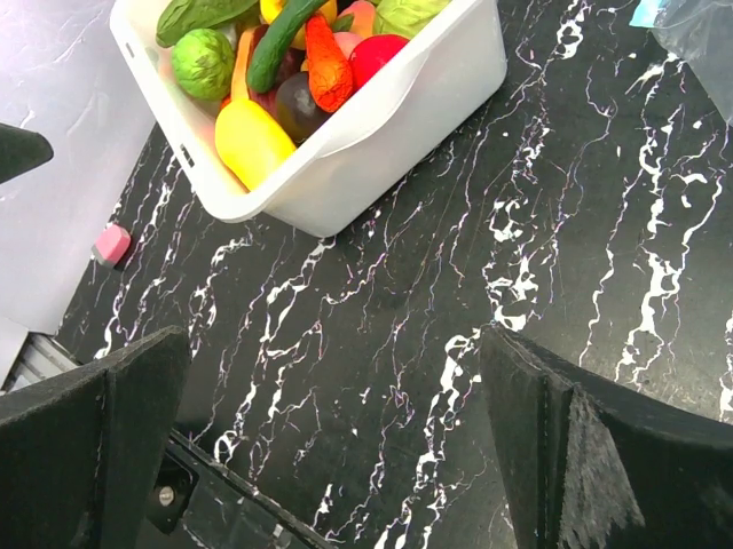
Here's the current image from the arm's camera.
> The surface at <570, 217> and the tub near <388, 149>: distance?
17 centimeters
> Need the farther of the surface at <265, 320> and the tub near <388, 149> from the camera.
the surface at <265, 320>
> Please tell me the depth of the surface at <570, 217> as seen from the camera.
43 centimeters
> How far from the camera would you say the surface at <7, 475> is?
7 centimeters
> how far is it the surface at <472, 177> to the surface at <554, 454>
41 centimeters
